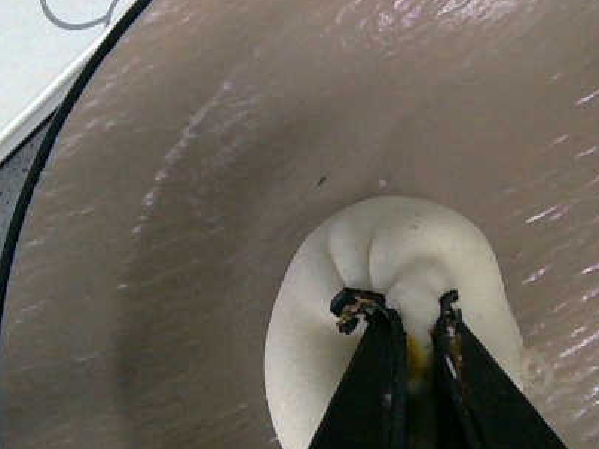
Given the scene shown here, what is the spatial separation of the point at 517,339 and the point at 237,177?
82mm

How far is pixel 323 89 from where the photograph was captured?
153 millimetres

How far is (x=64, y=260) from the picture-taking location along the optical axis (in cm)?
15.2

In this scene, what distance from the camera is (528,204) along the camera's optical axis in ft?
0.43

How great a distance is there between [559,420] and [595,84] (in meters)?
0.07

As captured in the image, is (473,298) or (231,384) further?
(231,384)

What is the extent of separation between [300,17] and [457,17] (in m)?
0.04

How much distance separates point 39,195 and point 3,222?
0.09 meters

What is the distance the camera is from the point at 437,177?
0.14 metres

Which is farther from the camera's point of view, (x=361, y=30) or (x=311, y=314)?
(x=361, y=30)

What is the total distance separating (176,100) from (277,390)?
0.08m

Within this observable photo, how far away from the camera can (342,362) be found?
3.88 inches

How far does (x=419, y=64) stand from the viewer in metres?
0.15

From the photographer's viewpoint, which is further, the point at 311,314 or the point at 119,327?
the point at 119,327

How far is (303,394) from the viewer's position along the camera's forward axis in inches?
4.04

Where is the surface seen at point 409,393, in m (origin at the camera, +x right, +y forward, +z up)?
(0.015, 0.079, -0.023)

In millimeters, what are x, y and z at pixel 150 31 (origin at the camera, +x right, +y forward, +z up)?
(-38, 153, 49)

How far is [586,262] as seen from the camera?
12.5cm

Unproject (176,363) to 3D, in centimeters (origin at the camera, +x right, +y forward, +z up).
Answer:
(-3.0, 14.9, -3.4)

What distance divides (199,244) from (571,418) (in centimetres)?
9.6

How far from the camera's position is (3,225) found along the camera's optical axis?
0.23 metres
